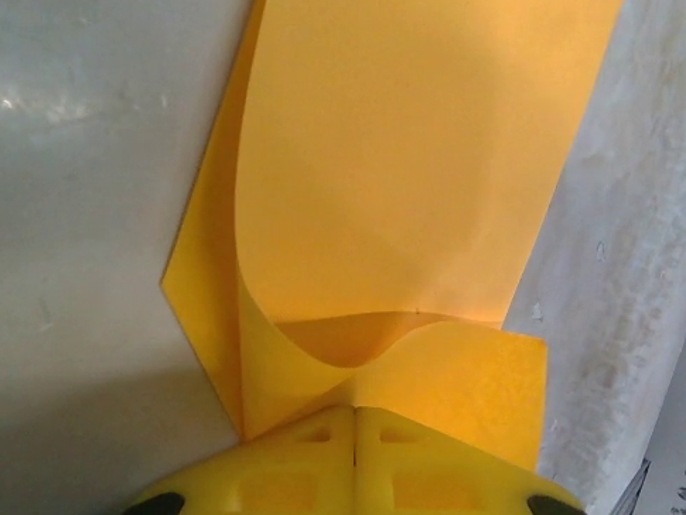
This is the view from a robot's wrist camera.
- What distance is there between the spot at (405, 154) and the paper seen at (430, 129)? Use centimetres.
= 0.7
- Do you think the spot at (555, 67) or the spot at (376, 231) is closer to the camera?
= spot at (376, 231)
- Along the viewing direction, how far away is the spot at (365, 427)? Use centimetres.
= 8.3
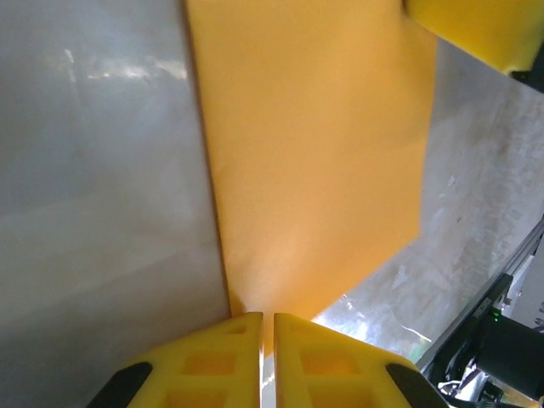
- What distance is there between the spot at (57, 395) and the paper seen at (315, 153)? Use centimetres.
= 7.8
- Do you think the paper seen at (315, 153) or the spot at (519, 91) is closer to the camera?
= paper seen at (315, 153)
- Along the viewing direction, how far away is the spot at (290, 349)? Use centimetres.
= 7.0
